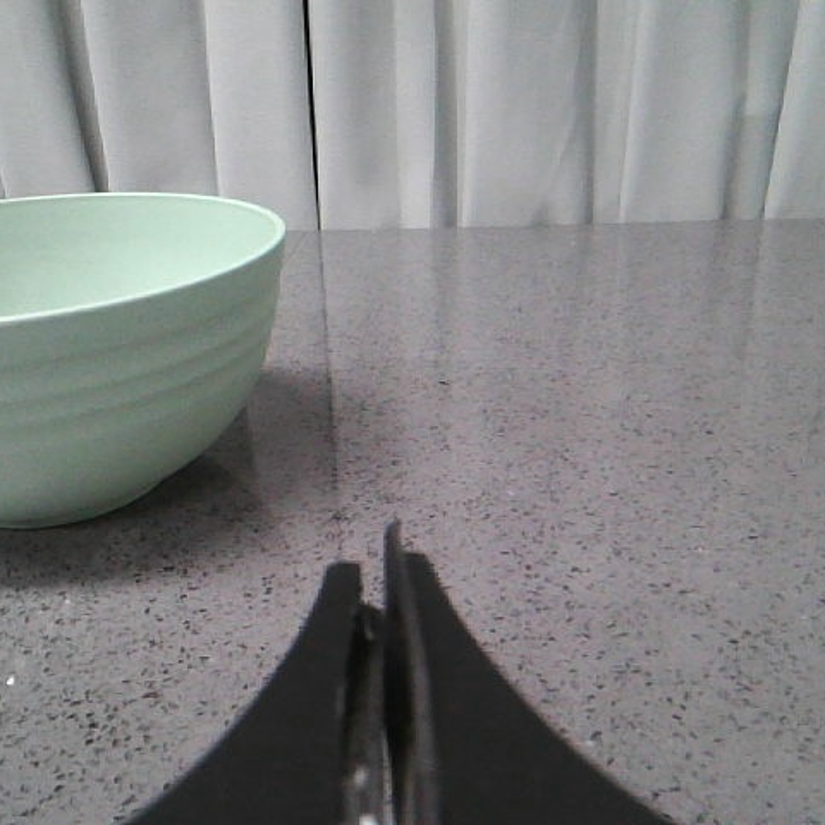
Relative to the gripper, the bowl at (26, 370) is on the left.
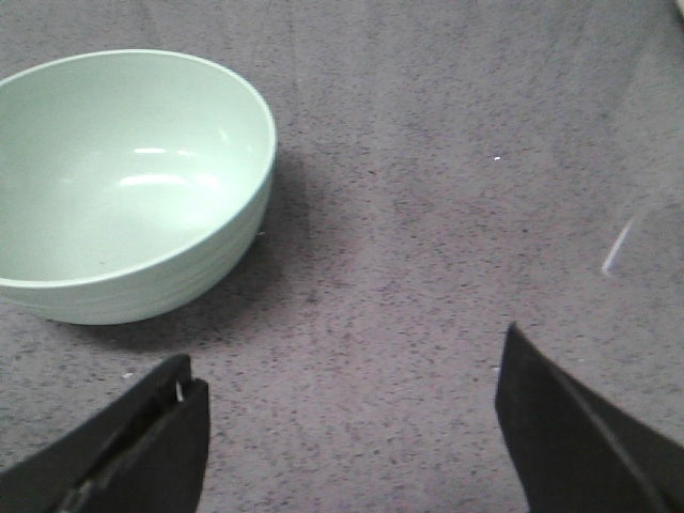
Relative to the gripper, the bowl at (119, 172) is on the left.
